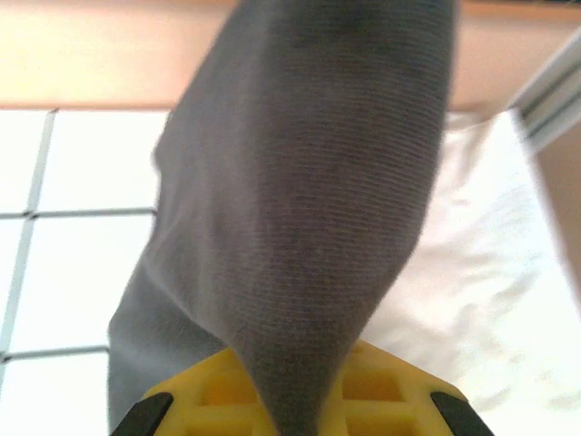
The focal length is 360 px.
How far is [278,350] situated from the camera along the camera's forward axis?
0.060 m

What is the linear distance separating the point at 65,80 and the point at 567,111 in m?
0.423

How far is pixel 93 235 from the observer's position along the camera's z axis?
0.266 m

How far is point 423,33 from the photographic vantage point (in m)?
0.064

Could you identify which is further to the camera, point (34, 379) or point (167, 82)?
point (167, 82)

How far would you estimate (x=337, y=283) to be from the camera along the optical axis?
0.200ft

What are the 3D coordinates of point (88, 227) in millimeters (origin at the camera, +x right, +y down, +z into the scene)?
(-152, 4, 268)

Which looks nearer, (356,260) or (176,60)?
(356,260)

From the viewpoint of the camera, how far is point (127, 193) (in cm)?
28.2

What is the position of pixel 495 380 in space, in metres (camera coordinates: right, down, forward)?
(0.139, 0.107, 0.240)

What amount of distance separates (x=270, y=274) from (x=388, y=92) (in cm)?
3.8

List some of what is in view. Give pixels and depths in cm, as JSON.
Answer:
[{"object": "cloth", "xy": [309, 182], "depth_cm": 6.4}, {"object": "white shirt", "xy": [463, 272], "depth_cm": 26.5}]

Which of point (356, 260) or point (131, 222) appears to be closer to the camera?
point (356, 260)

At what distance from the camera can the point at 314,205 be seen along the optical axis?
6.4cm

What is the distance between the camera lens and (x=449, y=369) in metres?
0.238

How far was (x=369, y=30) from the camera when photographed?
6.6 cm

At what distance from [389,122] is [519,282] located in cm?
27.2
